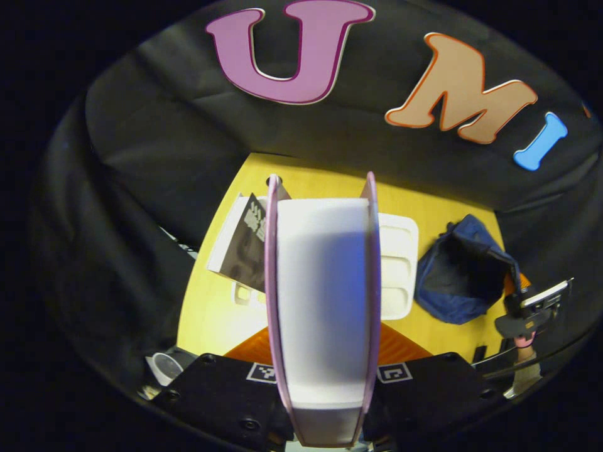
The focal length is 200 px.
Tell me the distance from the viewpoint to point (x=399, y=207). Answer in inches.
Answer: 24.1 in
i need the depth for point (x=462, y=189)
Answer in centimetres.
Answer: 53.0 cm
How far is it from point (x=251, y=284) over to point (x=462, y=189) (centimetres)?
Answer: 73.3 cm
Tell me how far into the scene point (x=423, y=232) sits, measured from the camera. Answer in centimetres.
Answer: 57.9 cm
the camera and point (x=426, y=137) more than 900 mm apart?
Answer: no
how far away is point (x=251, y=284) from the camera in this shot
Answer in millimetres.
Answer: 351 mm
